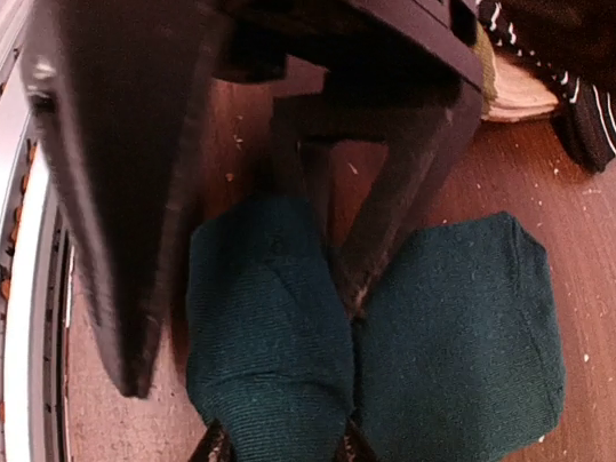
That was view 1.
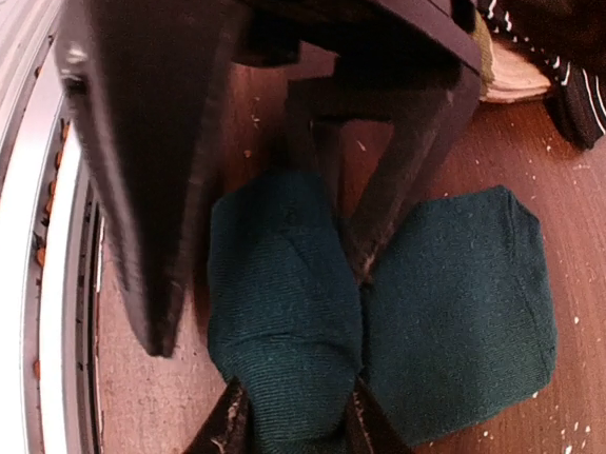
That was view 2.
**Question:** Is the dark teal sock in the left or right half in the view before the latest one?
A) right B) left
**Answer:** A

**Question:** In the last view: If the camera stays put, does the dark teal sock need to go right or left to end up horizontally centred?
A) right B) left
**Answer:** B

